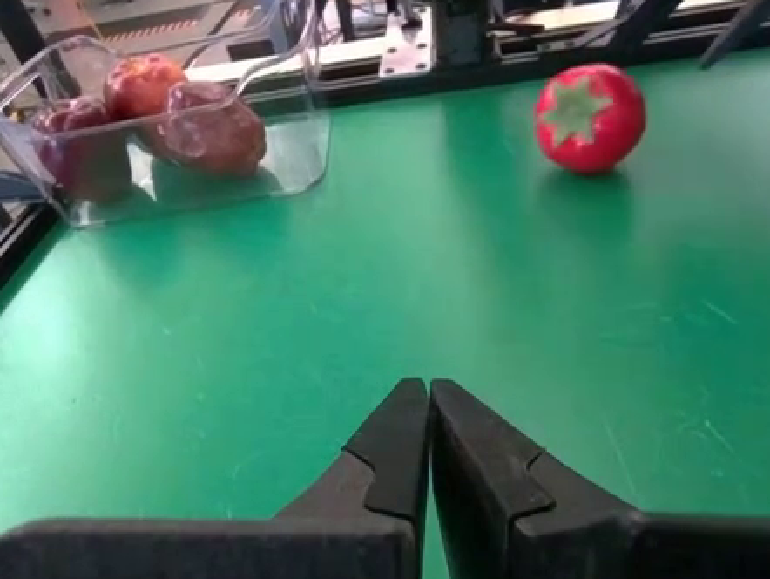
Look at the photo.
Tell me how wide the red tomato-like fruit at column 591, row 121 is.
a) 7 centimetres
b) 4 centimetres
Answer:
a
Need depth of the red tomato-like fruit at column 591, row 121 from the camera.
a) 19 centimetres
b) 10 centimetres
c) 36 centimetres
Answer:
c
